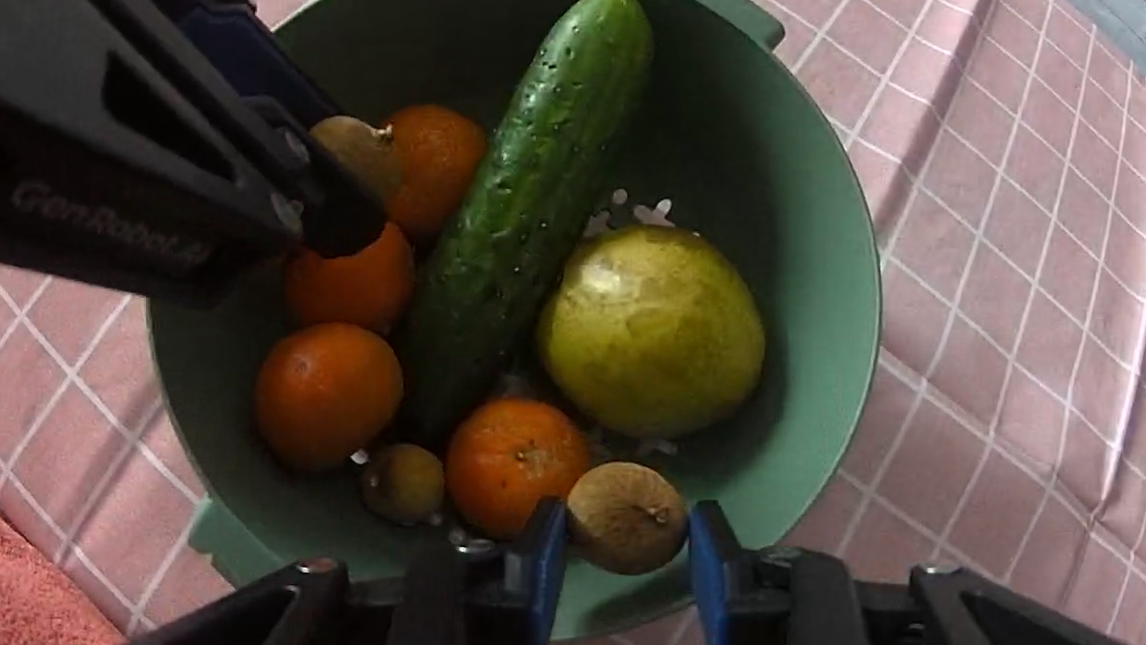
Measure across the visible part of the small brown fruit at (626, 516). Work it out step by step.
Physical size ≈ 2.2 cm
Edge pixels: (626, 462), (626, 573)
Size in pixels = 573 − 462 = 111 px
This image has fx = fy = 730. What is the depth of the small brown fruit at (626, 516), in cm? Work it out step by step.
Depth = focal length × physical size / size in pixels = 730 × 2.2 / 111 = 14.5 cm
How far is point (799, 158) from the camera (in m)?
0.21
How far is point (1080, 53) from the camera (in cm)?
38.4
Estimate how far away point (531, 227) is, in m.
0.20
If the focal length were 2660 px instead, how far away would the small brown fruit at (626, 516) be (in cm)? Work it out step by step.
Depth = focal length × physical size / size in pixels = 2660 × 2.2 / 111 = 52.7 cm
